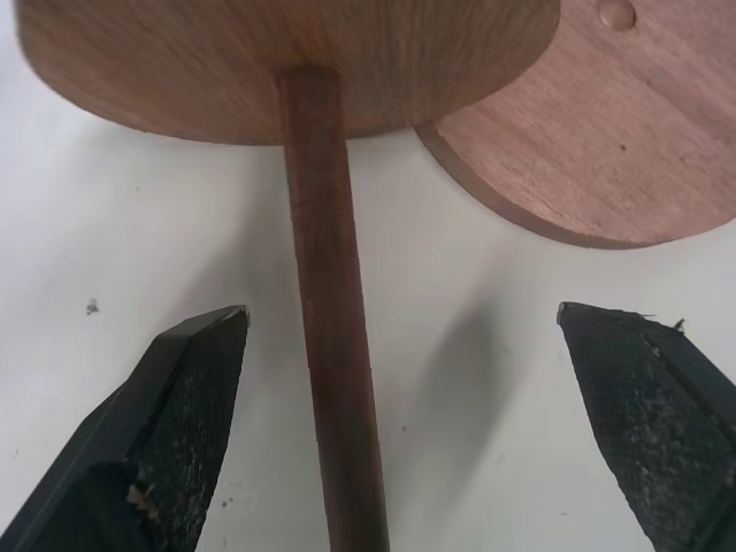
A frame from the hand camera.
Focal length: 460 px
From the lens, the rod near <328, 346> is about 8.5 centimetres away.
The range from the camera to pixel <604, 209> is 12.4 centimetres.
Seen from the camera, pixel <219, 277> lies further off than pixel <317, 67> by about 3.4 centimetres.
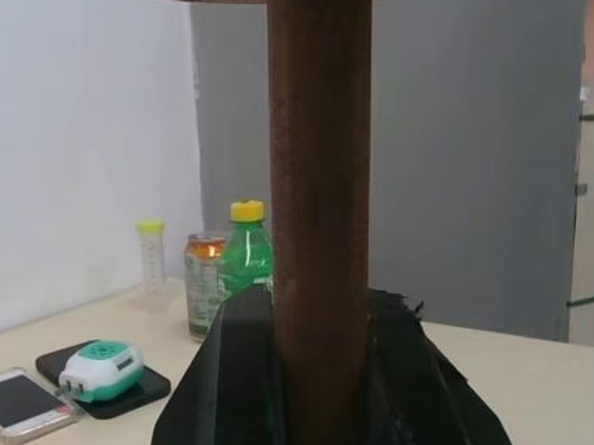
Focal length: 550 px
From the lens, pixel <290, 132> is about 6.8 centimetres away.
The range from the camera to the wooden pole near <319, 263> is 6.7 centimetres.
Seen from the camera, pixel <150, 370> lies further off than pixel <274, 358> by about 43.1 centimetres.
